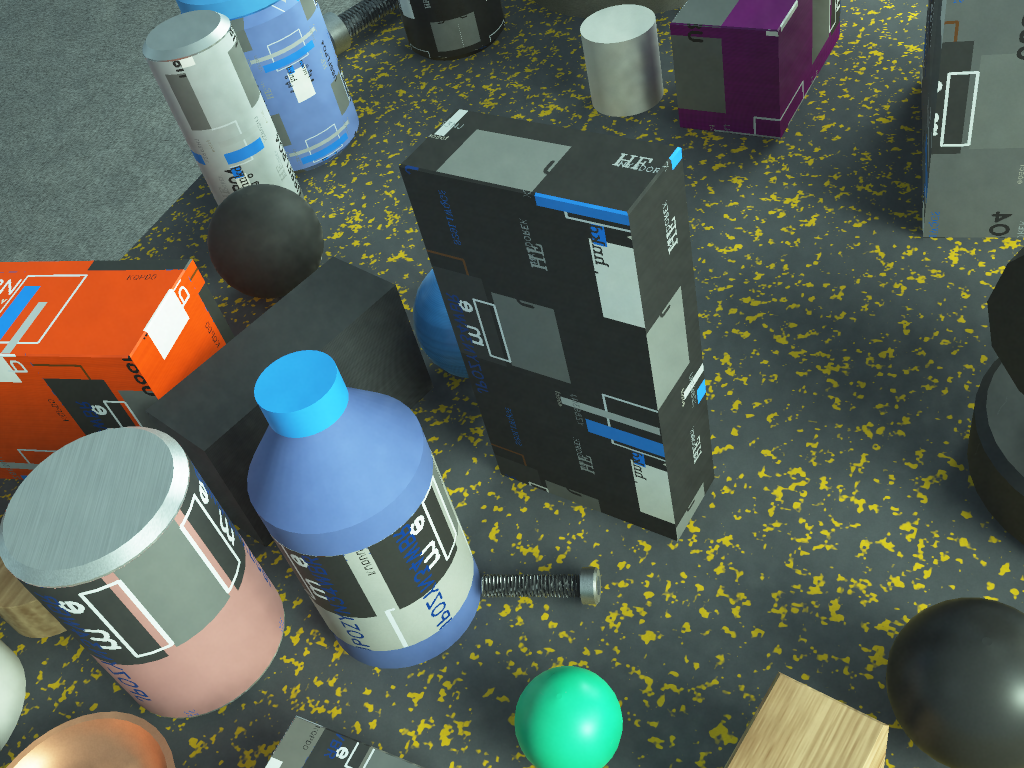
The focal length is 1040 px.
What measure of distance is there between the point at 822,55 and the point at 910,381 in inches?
11.14

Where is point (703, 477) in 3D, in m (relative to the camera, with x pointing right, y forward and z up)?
(0.084, 0.457, -0.041)

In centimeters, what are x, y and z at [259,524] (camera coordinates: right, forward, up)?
(-11.8, 48.8, -6.6)

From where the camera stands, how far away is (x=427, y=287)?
513 millimetres

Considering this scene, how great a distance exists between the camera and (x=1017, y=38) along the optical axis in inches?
18.18

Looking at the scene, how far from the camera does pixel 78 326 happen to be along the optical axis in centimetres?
48.2

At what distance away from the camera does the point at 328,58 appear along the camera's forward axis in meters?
0.69

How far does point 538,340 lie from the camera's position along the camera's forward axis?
40.1 centimetres

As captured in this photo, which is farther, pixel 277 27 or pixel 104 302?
pixel 277 27

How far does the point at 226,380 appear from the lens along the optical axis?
18.69 inches

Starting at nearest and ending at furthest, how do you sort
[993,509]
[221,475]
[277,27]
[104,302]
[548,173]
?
[548,173] < [993,509] < [221,475] < [104,302] < [277,27]

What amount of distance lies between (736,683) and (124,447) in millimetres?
253

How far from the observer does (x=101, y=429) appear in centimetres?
50.8

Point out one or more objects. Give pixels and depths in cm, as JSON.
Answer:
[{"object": "can", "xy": [144, 570], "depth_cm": 37.3}, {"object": "box", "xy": [749, 61], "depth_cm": 60.8}]

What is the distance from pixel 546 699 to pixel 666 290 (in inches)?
5.96

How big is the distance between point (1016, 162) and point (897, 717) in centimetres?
29.1

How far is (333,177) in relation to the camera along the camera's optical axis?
0.71 meters
